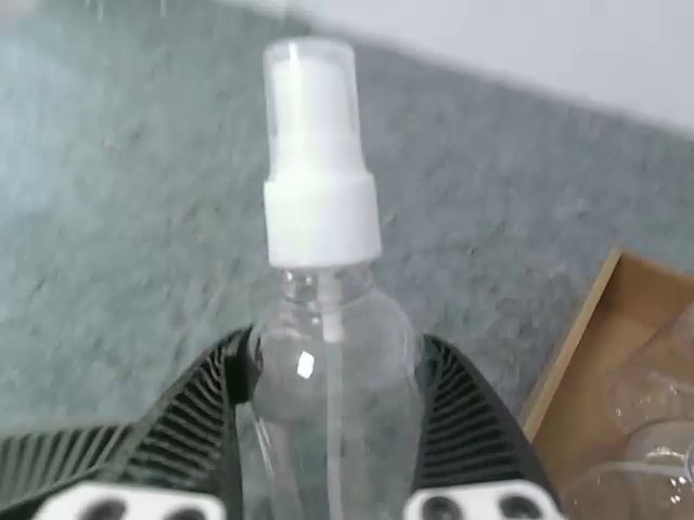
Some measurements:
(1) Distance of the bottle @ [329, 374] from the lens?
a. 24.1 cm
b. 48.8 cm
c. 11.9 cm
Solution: c
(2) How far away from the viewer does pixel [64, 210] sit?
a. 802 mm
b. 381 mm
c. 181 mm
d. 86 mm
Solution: b
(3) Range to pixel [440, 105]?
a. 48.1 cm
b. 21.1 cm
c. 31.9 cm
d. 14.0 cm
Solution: a
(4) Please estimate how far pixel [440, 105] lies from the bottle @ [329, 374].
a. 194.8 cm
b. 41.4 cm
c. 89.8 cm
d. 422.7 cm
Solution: b
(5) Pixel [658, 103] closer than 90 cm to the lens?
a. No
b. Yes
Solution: b
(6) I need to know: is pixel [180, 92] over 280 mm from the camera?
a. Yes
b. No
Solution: a
